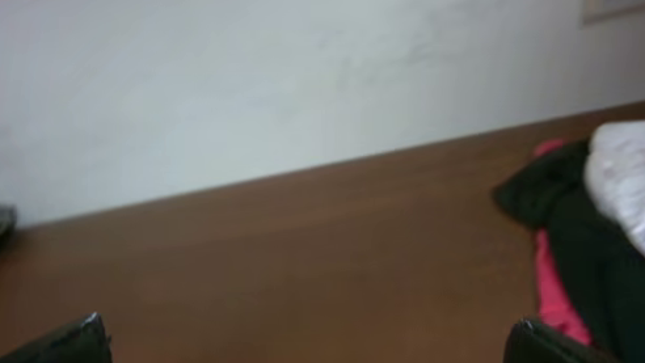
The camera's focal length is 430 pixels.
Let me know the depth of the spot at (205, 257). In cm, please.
54 centimeters
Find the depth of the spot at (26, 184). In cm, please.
71 centimeters
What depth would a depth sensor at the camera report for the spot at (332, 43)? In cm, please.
59 centimeters
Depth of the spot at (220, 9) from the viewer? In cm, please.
57 centimeters
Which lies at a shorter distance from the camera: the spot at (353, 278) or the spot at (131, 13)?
the spot at (353, 278)
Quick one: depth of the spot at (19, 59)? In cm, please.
60 centimeters
